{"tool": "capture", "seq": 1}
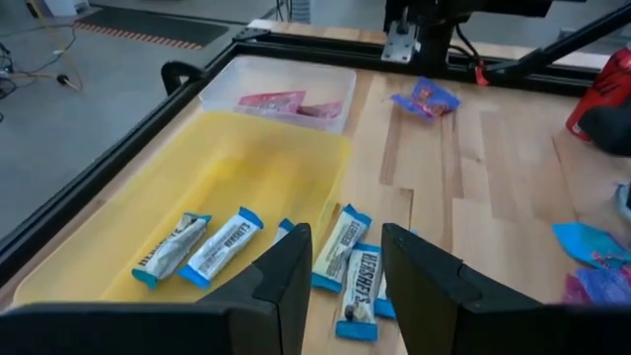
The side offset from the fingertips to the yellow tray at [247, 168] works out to 100mm to the left.
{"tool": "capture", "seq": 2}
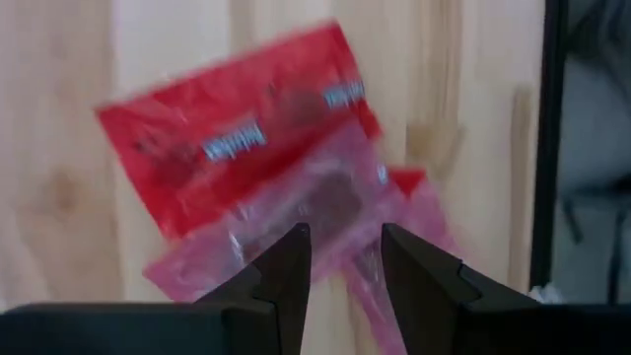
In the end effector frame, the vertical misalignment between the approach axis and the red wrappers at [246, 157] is 18mm up.
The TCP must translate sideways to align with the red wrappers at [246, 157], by 41mm to the left.
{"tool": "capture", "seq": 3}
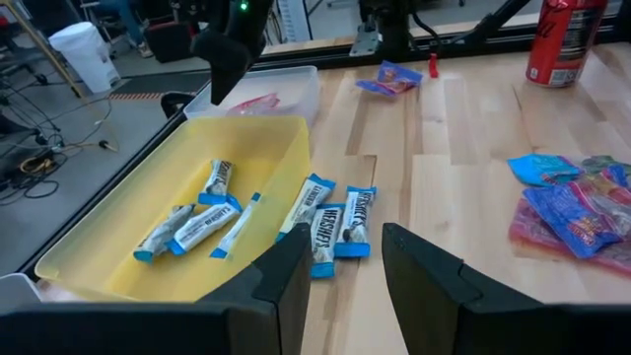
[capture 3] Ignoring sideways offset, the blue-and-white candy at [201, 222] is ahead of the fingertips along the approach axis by 221mm.
